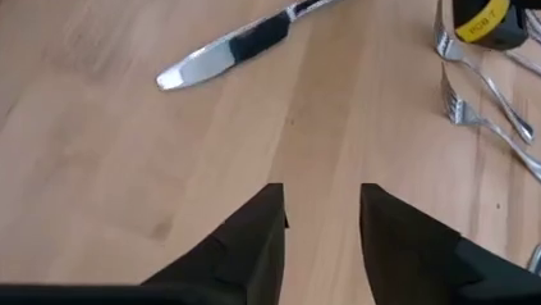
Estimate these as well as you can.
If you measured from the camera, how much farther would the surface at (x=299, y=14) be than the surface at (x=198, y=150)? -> Approximately 5.5 centimeters
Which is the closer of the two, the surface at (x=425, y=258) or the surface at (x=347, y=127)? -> The surface at (x=425, y=258)
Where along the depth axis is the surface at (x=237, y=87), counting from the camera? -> Approximately 26.4 centimeters
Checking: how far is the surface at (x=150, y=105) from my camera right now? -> Approximately 23.6 centimeters
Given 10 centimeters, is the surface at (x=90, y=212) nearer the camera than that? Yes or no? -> No
